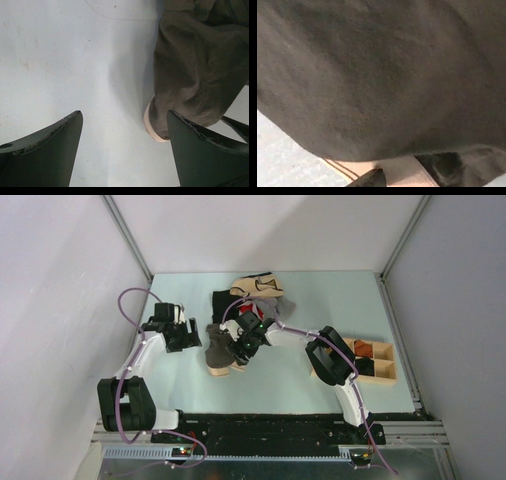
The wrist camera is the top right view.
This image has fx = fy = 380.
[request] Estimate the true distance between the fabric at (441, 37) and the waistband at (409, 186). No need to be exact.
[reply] My estimate is 3 inches.
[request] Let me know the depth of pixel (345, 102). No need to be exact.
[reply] 5 inches from the camera.
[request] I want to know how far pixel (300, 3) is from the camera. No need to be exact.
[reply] Approximately 4 inches.
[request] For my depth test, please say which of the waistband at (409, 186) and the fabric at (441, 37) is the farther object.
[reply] The waistband, it's more distant.
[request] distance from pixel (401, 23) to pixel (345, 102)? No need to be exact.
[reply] About 1 inch, straight-line.
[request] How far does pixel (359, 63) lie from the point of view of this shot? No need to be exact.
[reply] 4 inches or so.
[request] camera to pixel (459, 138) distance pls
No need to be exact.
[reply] 4 inches, roughly.
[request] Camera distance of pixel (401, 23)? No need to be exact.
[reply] Somewhere near 4 inches.
